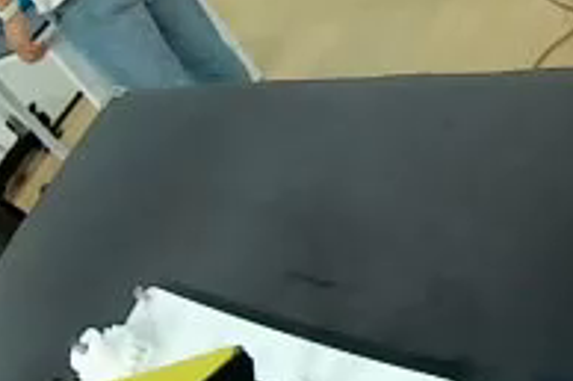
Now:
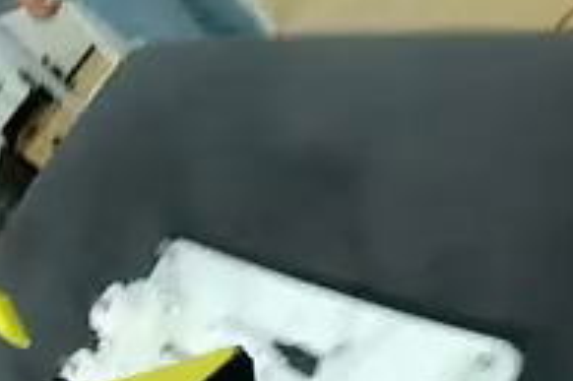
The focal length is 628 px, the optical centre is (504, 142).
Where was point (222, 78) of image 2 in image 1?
[196, 125]
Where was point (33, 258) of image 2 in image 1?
[19, 302]
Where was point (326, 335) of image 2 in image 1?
[289, 375]
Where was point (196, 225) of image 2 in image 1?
[171, 272]
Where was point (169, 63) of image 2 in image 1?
[152, 110]
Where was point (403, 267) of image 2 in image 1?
[360, 308]
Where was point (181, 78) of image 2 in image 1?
[158, 125]
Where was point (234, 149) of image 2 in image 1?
[206, 195]
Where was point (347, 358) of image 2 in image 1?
out of view
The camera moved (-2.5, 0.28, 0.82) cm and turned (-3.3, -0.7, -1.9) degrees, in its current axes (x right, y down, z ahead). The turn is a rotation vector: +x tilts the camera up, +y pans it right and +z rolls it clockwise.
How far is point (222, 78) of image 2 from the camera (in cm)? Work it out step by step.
Same point in image 1: (196, 125)
Lens distortion: too large to triangulate
Estimated depth ≈ 56.9 cm
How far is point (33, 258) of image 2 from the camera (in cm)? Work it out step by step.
Same point in image 1: (19, 302)
Lens distortion: too large to triangulate
Estimated depth ≈ 51.7 cm
